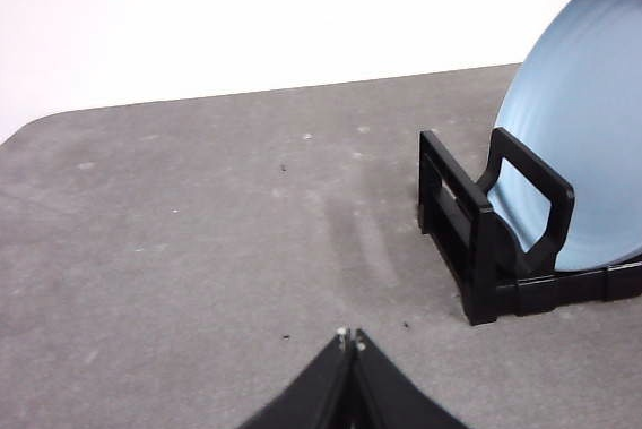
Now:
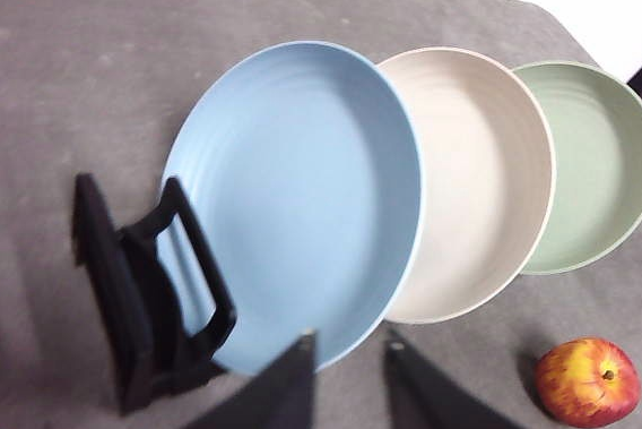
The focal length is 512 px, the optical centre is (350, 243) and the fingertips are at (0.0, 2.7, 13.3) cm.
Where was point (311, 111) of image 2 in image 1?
[624, 33]
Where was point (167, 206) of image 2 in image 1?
[495, 156]
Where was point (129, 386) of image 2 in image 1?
[473, 273]
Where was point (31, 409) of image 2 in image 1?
[394, 312]
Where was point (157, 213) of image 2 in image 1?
[486, 172]
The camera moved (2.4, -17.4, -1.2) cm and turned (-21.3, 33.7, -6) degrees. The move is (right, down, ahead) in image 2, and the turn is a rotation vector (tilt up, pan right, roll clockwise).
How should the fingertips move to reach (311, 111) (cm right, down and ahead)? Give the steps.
Same point in image 1: (624, 33)
Lens distortion: small
Without the rotation = (624, 33) rotated by (21.3, -33.7, 6) degrees = (352, -170)
Disparity in y = -170 - 111 = -281 px
Pixels from centre = -170 - 243 = -413 px
Depth = (focal length · move down - pixels from centre · move ahead) / disparity = (512 · (-17.4) - (-413) · (-1.2)) / (-281) = (-8908.8 - 495.6) / (-281) = -9404.4 / (-281) = 33.5 cm
Right of the camera = (x - centre x) · depth / focal length = (311 - 350) · 33.5 / 512 = -2.6 cm
Down from the camera = (y - centre y) · depth / focal length = (111 - 243) · 33.5 / 512 = -8.6 cm
Offset = (right, down, depth) - fingertips = (-2.6, -8.6, 33.5) - (0.0, 2.7, 13.3) = (-2.6, -11.3, 20.2) cm
Between the fingers? no
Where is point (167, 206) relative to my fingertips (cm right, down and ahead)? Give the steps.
Same point in image 1: (495, 156)
Lens distortion: small
Without the rotation = (495, 156) rotated by (21.3, -33.7, 6) degrees = (201, -69)
Disparity in y = -69 - 206 = -275 px
Pixels from centre = -69 - 243 = -312 px
Depth = (focal length · move down - pixels from centre · move ahead) / disparity = (512 · (-17.4) - (-312) · (-1.2)) / (-275) = (-8908.8 - 374.4) / (-275) = -9283.2 / (-275) = 33.8 cm
Right of the camera = (x - centre x) · depth / focal length = (167 - 350) · 33.8 / 512 = -12.1 cm
Down from the camera = (y - centre y) · depth / focal length = (206 - 243) · 33.8 / 512 = -2.4 cm
Offset = (right, down, depth) - fingertips = (-12.1, -2.4, 33.8) - (0.0, 2.7, 13.3) = (-12.1, -5.1, 20.5) cm
Between the fingers? no
